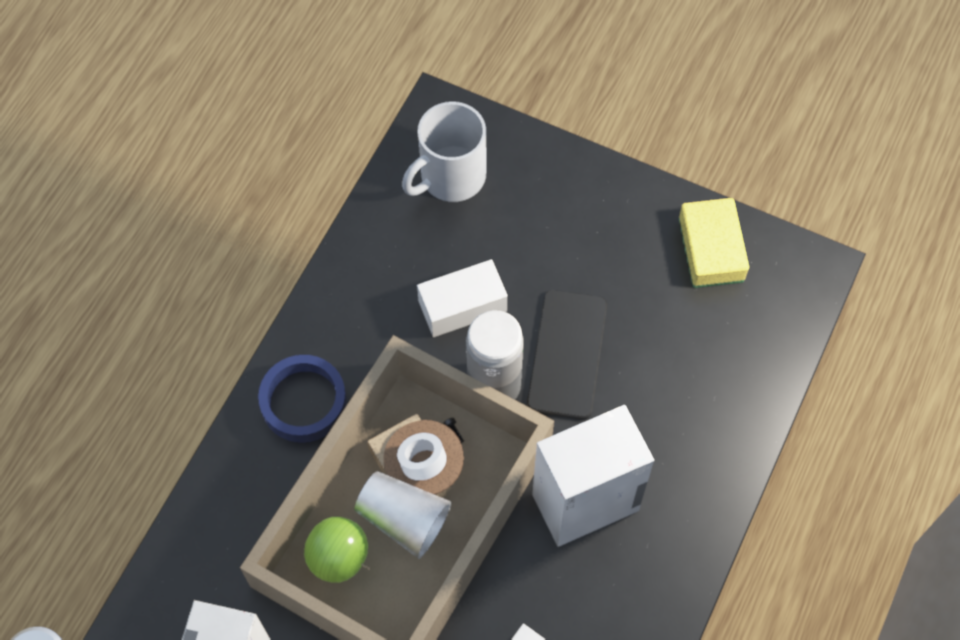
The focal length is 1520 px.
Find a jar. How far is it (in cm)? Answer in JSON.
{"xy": [495, 352], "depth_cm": 157.3}
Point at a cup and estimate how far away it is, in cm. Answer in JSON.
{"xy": [403, 512], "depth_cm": 156.6}
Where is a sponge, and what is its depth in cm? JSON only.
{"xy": [713, 243], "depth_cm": 174.5}
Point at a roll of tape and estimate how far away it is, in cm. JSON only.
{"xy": [425, 466], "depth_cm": 159.4}
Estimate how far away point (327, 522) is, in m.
1.582
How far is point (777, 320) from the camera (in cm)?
174.4
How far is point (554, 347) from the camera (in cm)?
172.2
